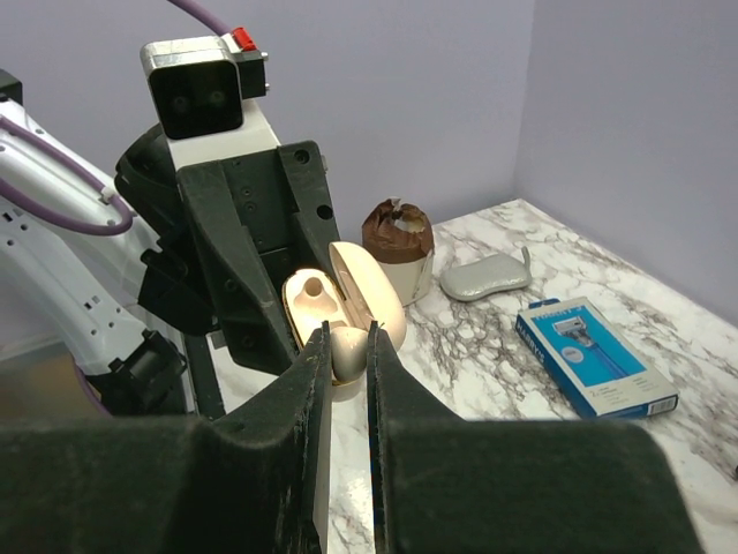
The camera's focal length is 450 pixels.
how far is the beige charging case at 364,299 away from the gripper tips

approximately 0.023 m

